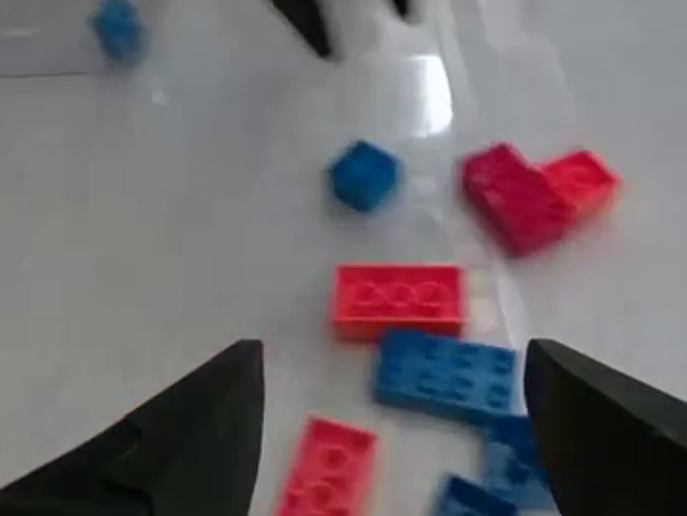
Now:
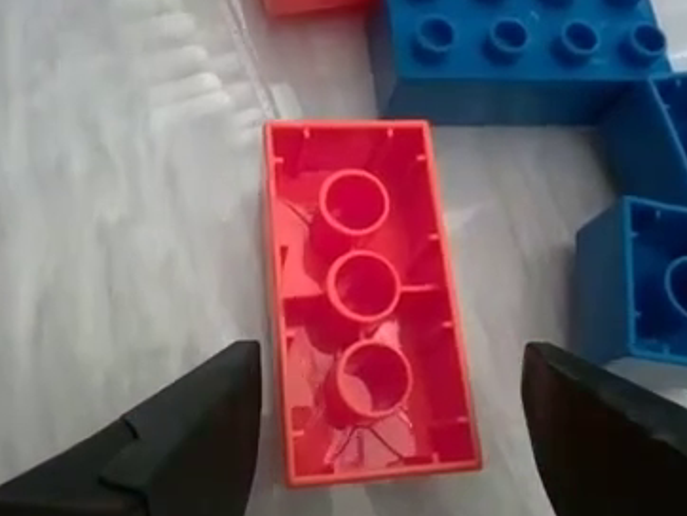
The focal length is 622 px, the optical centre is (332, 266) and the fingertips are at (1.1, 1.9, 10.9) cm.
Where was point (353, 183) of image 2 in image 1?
[336, 453]
